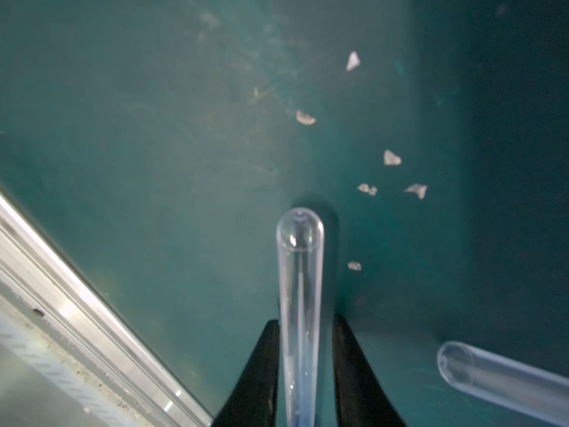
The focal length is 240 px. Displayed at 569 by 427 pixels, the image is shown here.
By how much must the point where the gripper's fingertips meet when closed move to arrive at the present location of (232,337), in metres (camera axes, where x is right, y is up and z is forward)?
(-0.032, -0.010, 0.022)

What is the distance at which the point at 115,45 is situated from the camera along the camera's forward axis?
0.062m

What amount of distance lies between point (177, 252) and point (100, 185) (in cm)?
3.4

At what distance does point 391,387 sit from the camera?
0.112 meters

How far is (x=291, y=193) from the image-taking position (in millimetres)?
70

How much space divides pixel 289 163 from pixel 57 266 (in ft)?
0.422

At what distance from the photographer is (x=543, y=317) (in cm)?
7.2

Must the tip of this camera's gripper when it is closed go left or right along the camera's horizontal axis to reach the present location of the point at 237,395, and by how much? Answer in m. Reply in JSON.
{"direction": "left", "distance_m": 0.020}

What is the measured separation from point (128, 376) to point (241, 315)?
0.406ft

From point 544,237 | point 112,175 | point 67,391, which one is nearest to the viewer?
point 544,237

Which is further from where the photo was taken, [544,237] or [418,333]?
[418,333]

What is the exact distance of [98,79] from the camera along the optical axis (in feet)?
0.226

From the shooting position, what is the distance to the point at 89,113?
7.5 centimetres

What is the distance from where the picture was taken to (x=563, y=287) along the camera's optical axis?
65 millimetres

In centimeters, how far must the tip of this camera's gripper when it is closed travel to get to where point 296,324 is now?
0.5

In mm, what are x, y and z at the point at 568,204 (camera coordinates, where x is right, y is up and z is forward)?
(70, 2, 54)

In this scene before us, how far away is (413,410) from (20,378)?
11.39 inches

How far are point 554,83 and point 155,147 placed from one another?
0.100 metres

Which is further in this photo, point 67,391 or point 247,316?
point 67,391

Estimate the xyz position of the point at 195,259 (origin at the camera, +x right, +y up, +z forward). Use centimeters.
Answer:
(-3.5, -1.6, 9.8)

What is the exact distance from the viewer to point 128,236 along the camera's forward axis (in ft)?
0.332

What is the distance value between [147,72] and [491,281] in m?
0.114

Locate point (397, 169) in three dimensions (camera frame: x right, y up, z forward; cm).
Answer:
(2.9, 1.1, 5.9)

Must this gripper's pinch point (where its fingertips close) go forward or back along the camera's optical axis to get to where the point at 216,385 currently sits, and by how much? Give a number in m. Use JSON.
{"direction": "forward", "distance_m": 0.055}

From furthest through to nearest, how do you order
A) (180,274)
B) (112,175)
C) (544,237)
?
(180,274) > (112,175) > (544,237)

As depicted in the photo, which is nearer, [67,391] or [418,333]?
[418,333]

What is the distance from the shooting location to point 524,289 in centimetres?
6.9
